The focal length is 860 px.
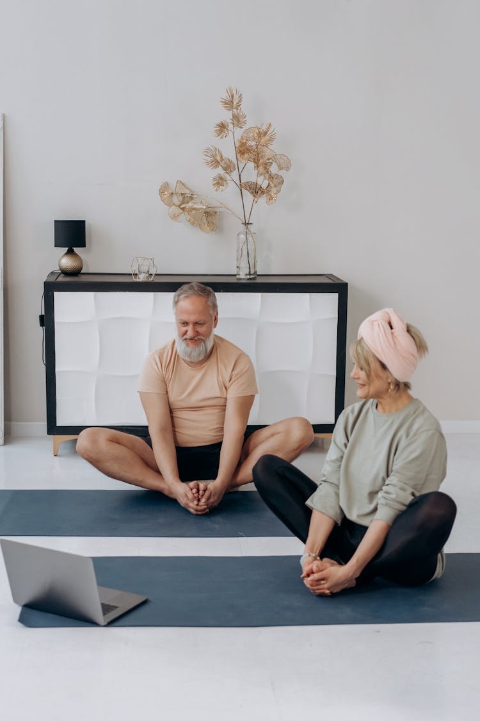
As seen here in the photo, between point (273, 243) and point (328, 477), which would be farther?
point (273, 243)

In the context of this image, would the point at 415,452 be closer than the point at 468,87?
Yes

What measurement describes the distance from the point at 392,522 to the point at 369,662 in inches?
17.8

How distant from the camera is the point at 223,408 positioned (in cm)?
380

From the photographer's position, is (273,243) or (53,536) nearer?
(53,536)

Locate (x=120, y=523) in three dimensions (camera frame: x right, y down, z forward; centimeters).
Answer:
(-49, 67, 350)

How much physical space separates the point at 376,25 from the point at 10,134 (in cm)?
206

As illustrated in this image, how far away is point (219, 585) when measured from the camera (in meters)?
2.92

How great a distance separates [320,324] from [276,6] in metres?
1.71

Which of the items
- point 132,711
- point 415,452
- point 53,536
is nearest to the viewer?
point 132,711

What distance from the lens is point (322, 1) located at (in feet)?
15.0

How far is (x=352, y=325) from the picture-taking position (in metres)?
4.89

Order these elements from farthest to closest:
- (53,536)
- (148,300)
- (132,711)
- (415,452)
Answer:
(148,300), (53,536), (415,452), (132,711)

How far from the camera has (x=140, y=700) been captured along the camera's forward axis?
7.39 feet

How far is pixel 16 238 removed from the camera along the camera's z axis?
472cm

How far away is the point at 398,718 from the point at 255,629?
58 centimetres

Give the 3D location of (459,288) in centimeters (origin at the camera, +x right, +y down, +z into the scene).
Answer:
(126, -42, 493)

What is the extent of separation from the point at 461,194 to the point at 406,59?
797 millimetres

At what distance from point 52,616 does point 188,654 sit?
19.1 inches

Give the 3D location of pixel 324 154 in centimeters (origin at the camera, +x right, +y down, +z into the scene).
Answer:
(47, -113, 472)

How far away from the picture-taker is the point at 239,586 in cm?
291

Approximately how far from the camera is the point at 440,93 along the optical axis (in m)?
4.71

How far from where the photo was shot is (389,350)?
2.69 metres
